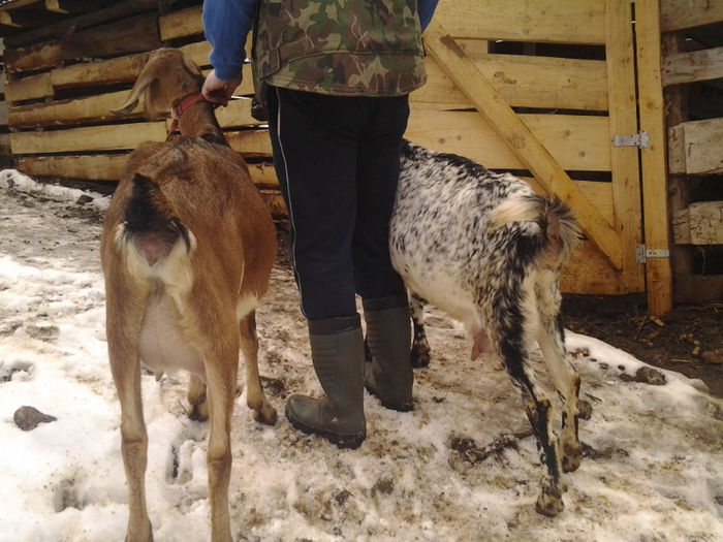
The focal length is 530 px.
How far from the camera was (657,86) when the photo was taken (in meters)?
3.97

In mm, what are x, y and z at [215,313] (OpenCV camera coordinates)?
(-491, 142, 1776)

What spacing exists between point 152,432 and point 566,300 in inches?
133

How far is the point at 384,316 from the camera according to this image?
264 cm

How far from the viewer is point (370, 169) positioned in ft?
8.00

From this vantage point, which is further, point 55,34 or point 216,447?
point 55,34

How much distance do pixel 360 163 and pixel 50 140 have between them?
6.40m

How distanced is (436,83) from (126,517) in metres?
3.63

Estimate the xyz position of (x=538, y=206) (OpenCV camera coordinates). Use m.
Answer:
(0.69, -0.25, 2.05)

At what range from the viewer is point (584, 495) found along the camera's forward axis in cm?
224

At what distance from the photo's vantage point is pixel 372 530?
202 cm

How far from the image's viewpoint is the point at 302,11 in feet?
6.31

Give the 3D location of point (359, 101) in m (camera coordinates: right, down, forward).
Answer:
(-0.01, -0.69, 2.15)

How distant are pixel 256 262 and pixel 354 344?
57cm

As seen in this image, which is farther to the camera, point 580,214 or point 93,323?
point 580,214

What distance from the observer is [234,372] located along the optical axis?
1.86 m

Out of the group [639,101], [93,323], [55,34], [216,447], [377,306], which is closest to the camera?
[216,447]

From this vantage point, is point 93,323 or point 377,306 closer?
point 377,306

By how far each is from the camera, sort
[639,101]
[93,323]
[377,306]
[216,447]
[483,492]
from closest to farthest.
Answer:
[216,447]
[483,492]
[377,306]
[93,323]
[639,101]

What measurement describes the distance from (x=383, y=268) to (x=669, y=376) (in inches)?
77.1

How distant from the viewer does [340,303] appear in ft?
7.66

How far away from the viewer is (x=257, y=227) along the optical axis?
7.70 feet

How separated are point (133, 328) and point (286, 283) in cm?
268
